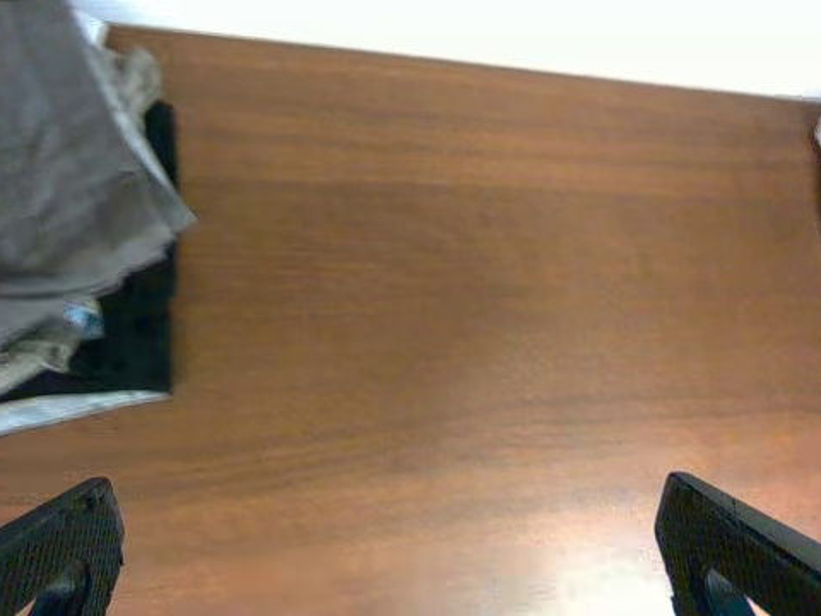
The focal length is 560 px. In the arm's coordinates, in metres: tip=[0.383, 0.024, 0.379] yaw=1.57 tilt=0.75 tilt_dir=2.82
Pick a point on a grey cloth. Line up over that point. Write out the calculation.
Grey cloth: at (9, 211)
Where the gripper would land: (259, 459)
Gap right in the image ≈ -0.183 m
Gap up in the image ≈ 0.166 m
Image right, in the arm's axes = (cos(yaw), sin(yaw)) = (cos(1.57), sin(1.57)) = (0.001, 1.000)
Image up, in the arm's axes = (-sin(yaw), cos(yaw)) = (-1.000, 0.001)
Move = gap right × image right + gap up × image up = -0.183 × (0.001, 1.000) + 0.166 × (-1.000, 0.001) = (-0.166, -0.183) m
New position = tip + move = (0.383, 0.024) + (-0.166, -0.183) = (0.217, -0.159) m
Length of the move = √((-0.166)² + (-0.183)²) = 0.247 m
Lined up already (within 0.02 m)? 0.247 ≥ 0.02, so no
